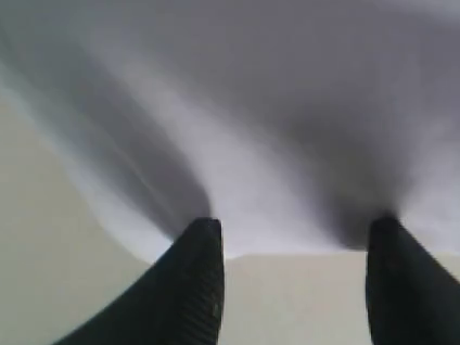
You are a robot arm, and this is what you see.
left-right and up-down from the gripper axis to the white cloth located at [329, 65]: right: 0.4 inches and up: 1.3 inches
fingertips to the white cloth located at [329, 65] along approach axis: 1.4 inches
